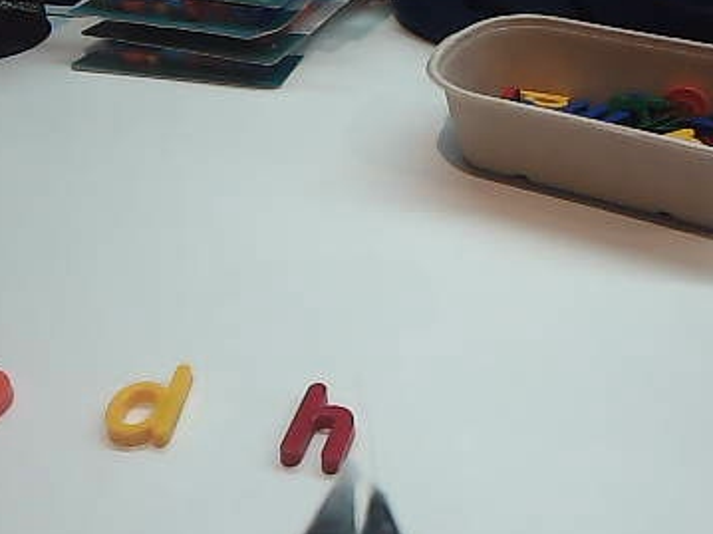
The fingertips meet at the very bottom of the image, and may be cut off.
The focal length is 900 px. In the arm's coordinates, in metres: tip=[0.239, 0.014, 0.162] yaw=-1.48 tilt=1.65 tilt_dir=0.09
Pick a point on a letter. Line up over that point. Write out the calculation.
Letter: at (163, 401)
Where the gripper would land: below the image
Gap right in the image ~ -0.087 m
Gap up in the image ~ 0.164 m
Image right, in the arm's axes = (cos(yaw), sin(yaw)) = (cos(-1.48), sin(-1.48)) = (0.091, -0.996)
Image up, in the arm's axes = (-sin(yaw), cos(yaw)) = (0.996, 0.091)
Move = gap right * image right + gap up * image up = -0.087 * (0.091, -0.996) + 0.164 * (0.996, 0.091) = (0.155, 0.102) m
New position = tip + move = (0.239, 0.014) + (0.155, 0.102) = (0.394, 0.116) m
Distance to move = sqrt(0.155**2 + 0.102**2) = 0.186 m
Already lined up (within 0.02 m)? 0.186 >= 0.02, so no
